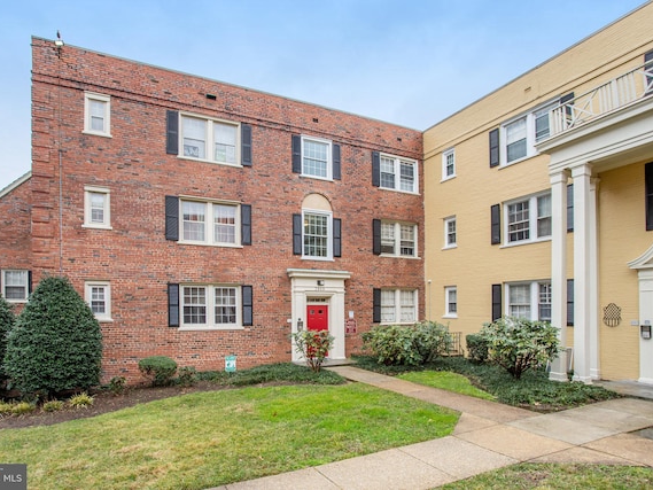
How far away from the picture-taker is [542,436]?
20.2 feet

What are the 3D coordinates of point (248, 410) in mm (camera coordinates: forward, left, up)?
(7702, 1483, -3134)

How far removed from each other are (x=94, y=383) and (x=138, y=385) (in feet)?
5.17

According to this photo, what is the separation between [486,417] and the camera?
7.18m

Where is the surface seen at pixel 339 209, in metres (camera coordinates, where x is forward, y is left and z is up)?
(15.22, -0.46, 1.33)

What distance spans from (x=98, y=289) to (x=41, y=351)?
2567 mm

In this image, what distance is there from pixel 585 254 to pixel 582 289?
828 millimetres

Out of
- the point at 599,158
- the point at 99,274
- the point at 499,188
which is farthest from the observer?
the point at 499,188

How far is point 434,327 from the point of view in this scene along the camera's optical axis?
12880 millimetres

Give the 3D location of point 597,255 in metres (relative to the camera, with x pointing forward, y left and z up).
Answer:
(10.78, -7.00, -0.27)

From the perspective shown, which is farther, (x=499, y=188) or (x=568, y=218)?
(x=499, y=188)

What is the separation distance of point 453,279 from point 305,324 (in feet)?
19.2

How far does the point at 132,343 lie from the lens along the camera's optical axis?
1146 cm

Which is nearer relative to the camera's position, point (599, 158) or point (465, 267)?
point (599, 158)

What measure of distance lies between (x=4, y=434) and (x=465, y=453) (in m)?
7.48

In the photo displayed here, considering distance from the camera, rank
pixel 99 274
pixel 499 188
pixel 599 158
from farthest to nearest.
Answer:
pixel 499 188
pixel 99 274
pixel 599 158

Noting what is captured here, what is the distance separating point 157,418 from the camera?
736 cm

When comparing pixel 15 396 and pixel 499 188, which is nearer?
pixel 15 396

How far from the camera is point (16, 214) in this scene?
536 inches

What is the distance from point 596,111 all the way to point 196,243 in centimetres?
1172

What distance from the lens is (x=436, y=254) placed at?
1640 cm

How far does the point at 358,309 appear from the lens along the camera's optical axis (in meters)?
15.2

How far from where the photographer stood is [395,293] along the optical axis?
16.4m
